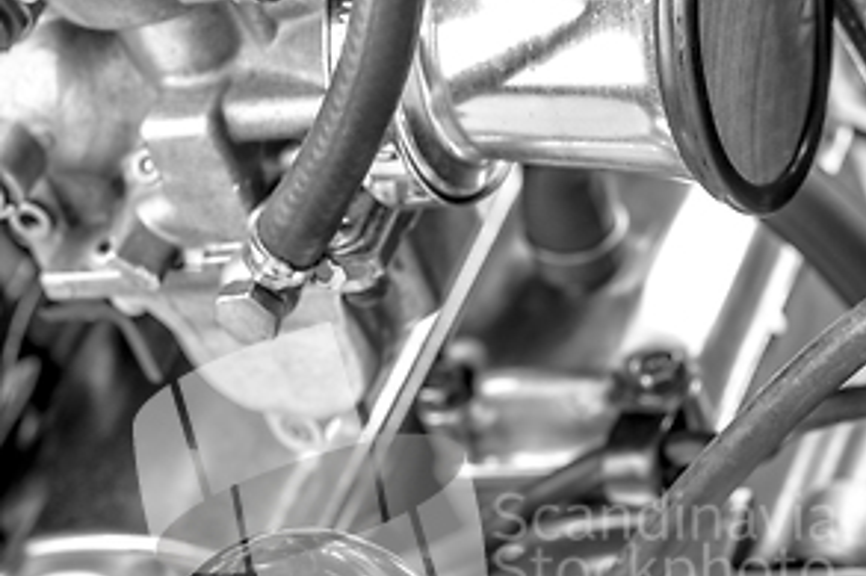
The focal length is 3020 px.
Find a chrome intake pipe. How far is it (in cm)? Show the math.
Position in the image: (628, 39)
Edges: (415, 75), (829, 10)
Apparent span = sqrt((829 - 415)^2 + (75 - 10)^2) = 419 px
True span: about 7.8 cm
Distance = focal length * true span / apparent span = 3020 * 7.8 / 419 = 56.2 cm
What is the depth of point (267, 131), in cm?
60.2
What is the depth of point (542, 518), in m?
0.690
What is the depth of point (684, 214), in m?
0.780
